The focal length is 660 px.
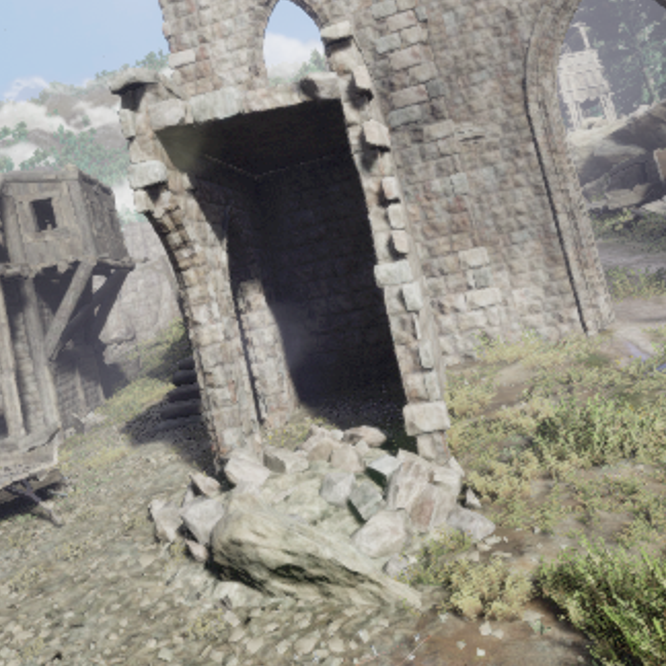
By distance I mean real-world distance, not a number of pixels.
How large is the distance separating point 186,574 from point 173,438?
7.26 m

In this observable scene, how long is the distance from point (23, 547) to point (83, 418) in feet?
35.1

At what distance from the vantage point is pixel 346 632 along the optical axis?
6.68 metres

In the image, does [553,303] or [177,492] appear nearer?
[177,492]

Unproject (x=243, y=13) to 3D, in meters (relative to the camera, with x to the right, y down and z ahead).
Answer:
(-2.12, -7.71, 14.80)

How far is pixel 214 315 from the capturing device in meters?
10.8

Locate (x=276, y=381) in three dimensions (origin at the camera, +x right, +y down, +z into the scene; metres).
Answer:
(-1.22, 0.91, 13.67)

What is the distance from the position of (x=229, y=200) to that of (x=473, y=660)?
29.9 ft

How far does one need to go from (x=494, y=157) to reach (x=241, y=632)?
37.0 feet

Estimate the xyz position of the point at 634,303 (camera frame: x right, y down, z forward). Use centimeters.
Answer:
(664, -85, 1648)

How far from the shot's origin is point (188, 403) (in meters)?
16.7

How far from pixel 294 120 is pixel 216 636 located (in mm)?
7779

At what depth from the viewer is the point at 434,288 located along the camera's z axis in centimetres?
1487

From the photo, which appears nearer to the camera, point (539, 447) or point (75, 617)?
point (75, 617)

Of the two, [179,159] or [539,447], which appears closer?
[539,447]

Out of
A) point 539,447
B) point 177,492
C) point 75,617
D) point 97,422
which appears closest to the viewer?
point 75,617

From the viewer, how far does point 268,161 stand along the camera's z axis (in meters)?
13.9

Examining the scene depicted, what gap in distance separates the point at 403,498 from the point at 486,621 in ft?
6.21

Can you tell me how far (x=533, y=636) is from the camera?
6.27m

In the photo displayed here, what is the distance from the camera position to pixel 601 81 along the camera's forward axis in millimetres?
53452

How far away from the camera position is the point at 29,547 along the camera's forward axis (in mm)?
10509

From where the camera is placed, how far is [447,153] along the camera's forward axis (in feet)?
47.2

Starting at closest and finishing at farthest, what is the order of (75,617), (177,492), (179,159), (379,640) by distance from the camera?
(379,640) < (75,617) < (179,159) < (177,492)
